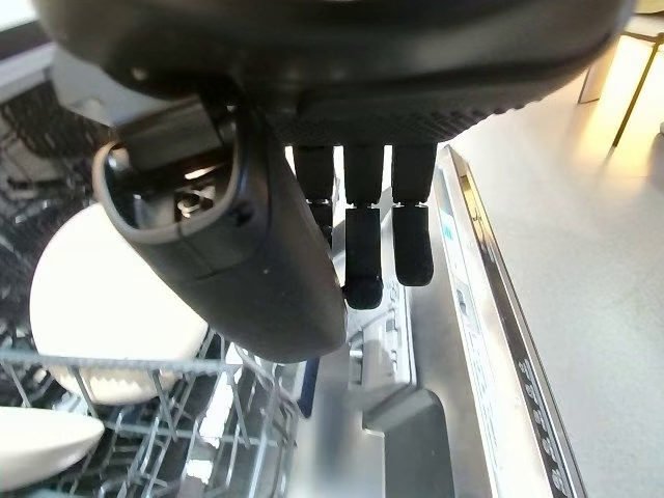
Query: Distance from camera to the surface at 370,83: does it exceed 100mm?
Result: No
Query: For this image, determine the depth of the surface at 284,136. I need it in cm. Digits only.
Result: 7.0
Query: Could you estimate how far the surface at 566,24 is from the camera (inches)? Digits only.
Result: 1.7
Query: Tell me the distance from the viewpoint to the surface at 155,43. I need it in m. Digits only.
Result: 0.040
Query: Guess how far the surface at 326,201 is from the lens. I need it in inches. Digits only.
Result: 5.5
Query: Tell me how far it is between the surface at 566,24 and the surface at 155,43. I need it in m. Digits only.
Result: 0.055
